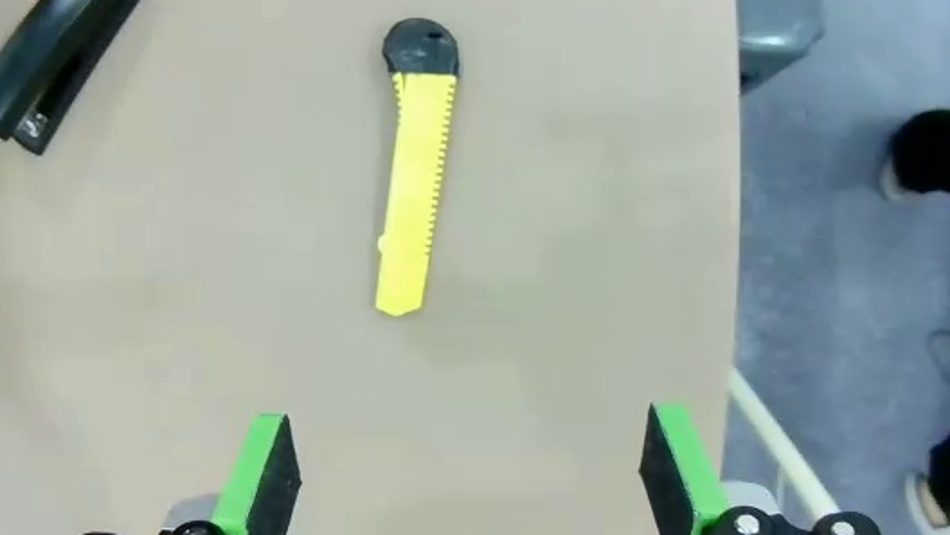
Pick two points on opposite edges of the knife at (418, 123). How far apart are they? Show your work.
Real span ≈ 14.5 cm
Edge pixels: (413, 313), (422, 19)
Apparent span = √((422 − 413)² + (313 − 19)²) = 294 px
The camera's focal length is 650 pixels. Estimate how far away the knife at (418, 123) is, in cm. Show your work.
Distance from the camera = focal length × real span / apparent span = 650 × 14.5 / 294 = 32.1 cm
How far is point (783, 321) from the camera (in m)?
1.245
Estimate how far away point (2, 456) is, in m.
0.322
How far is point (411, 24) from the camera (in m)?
0.305
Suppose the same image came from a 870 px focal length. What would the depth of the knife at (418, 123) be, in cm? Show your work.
Distance from the camera = focal length × real span / apparent span = 870 × 14.5 / 294 = 42.9 cm
